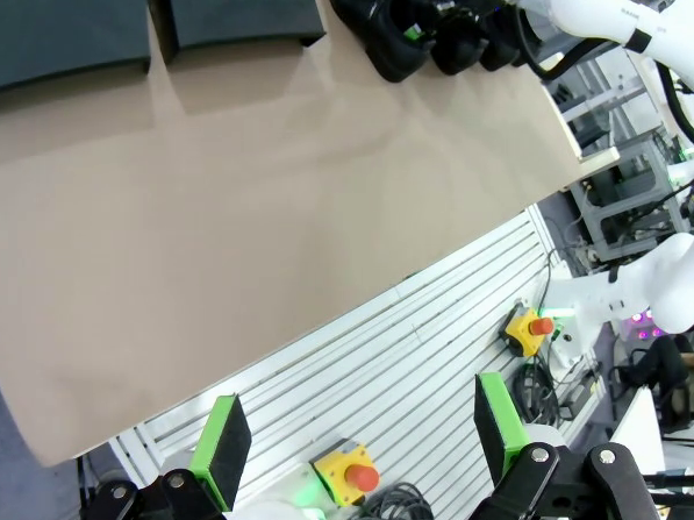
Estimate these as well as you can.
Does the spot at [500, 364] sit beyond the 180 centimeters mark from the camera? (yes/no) No
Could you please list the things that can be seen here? Black shoes, dark boxes, a tan tabletop, a white slatted surface, red and yellow stop buttons, cables, white robot arm parts and green-and-black gripper fingers are in view.
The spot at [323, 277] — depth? About 52.7 centimeters.
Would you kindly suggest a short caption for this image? Robot gripper beside a tan table
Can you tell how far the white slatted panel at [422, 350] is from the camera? It's roughly 74.6 centimeters from the lens.
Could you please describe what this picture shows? A robot gripper with green-edged black fingers hovers near a tan tabletop with black shoes and dark boxes at its far edge, beside a white slatted surface holding yellow and red emergency stop buttons and cables.
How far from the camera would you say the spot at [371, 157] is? Roughly 60.7 centimeters from the viewpoint.
